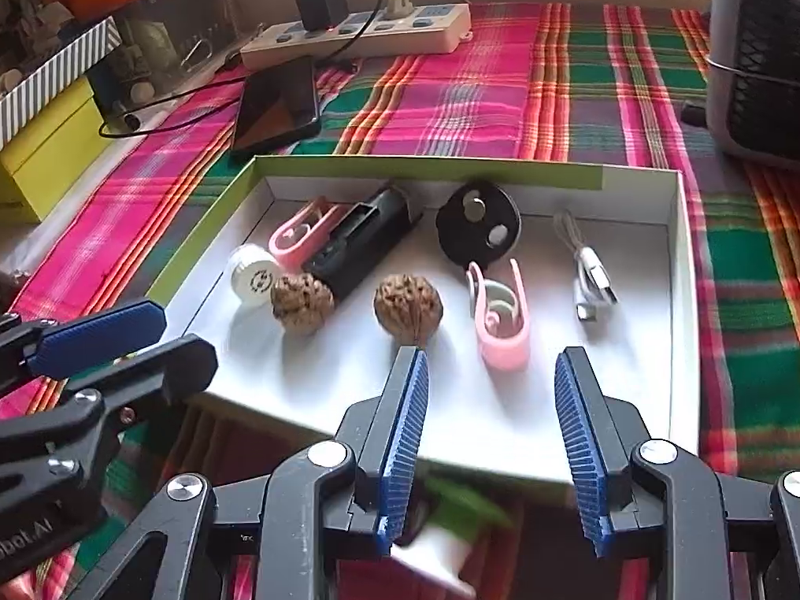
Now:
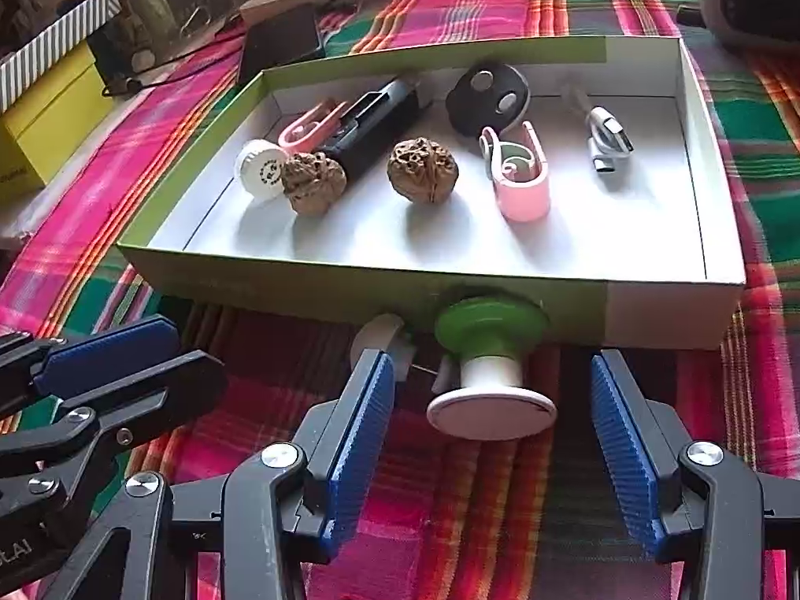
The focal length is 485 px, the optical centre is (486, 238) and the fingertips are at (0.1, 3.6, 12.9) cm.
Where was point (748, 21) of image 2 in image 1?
[753, 138]
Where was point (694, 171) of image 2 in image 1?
[675, 326]
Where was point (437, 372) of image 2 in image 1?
[414, 513]
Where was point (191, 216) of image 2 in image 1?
[185, 309]
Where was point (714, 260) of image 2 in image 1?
[678, 429]
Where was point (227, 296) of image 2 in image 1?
[220, 407]
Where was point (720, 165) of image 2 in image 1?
[698, 322]
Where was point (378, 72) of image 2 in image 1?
[370, 175]
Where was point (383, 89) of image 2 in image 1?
[373, 201]
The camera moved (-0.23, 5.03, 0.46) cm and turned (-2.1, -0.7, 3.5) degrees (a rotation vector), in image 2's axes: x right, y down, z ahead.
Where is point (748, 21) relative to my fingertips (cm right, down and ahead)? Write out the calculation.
Match in image 1: (753, 138)
Lens distortion: too large to triangulate
Depth: about 23.1 cm
Right of the camera: about 15.2 cm
Down from the camera: about -12.6 cm
From the fingertips = (right, down, depth) - fingertips = (15.2, -12.6, 23.1) - (0.1, 3.6, 12.9) = (15.1, -16.2, 10.2) cm
Between the fingers? no
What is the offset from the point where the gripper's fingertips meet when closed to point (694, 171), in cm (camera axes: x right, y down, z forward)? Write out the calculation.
Match in image 1: (675, 326)
Lens distortion: too large to triangulate
Depth: about 17.8 cm
Right of the camera: about 8.2 cm
Down from the camera: about -2.7 cm
From the fingertips = (right, down, depth) - fingertips = (8.2, -2.7, 17.8) - (0.1, 3.6, 12.9) = (8.1, -6.3, 4.9) cm
Between the fingers? no
